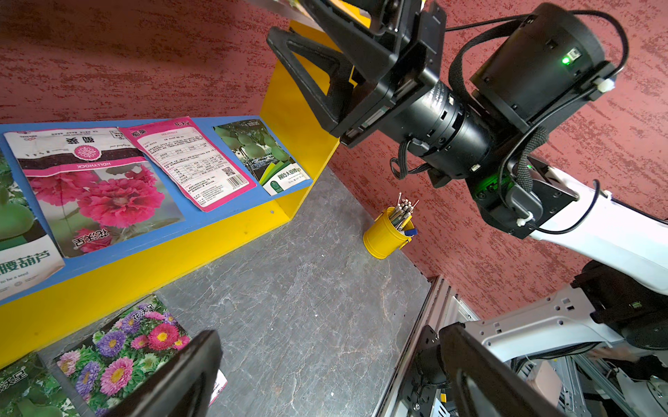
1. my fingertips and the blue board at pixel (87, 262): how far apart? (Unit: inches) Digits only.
11.0
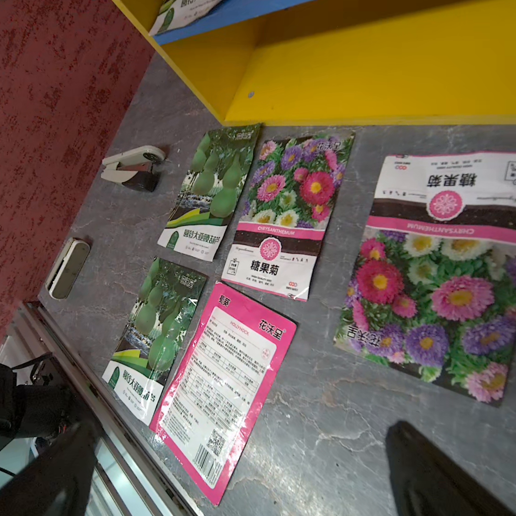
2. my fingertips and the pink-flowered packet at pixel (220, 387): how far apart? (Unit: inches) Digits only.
9.2
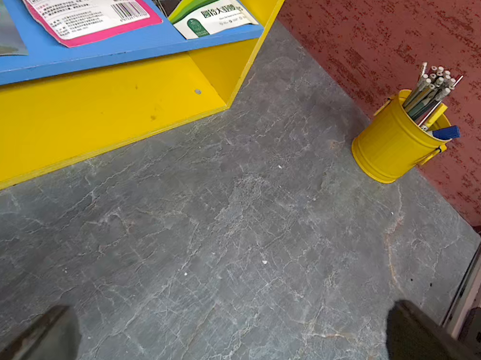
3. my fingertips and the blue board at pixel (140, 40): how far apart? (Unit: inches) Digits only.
10.1
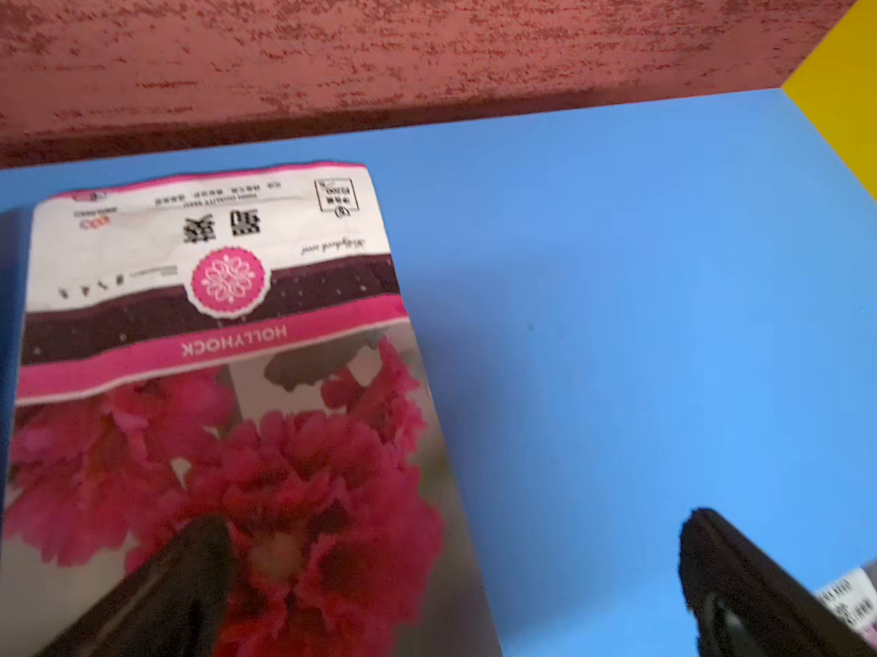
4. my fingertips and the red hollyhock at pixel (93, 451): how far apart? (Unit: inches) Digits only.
4.0
